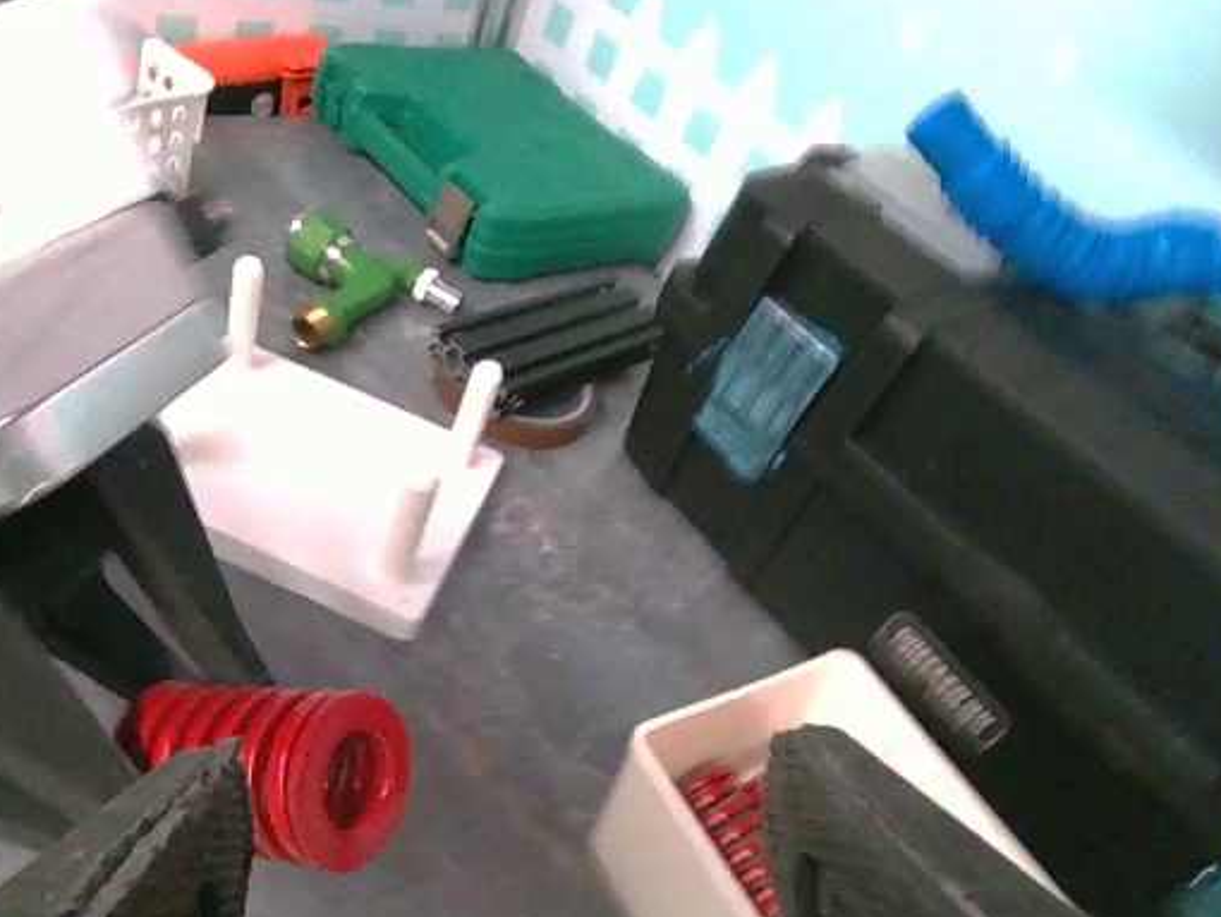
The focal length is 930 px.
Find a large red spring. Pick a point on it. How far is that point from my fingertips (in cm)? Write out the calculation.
Where the fingertips would meet: at (483, 786), depth ≈ 9.6 cm
Large red spring: at (324, 755), depth ≈ 15.1 cm
Forward = object depth - fingertip depth = 15.1 - 9.6 = 5.5 cm
Right of the fingertips ≈ -2.5 cm
Down from the fingertips ≈ 1.4 cm
Total distance = sqrt(forward^2 + right^2 + down^2) = sqrt(5.5^2 + (-2.5)^2 + 1.4^2) = 6.2 cm
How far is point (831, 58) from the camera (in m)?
0.57
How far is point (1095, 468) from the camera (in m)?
0.31
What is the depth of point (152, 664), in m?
0.19
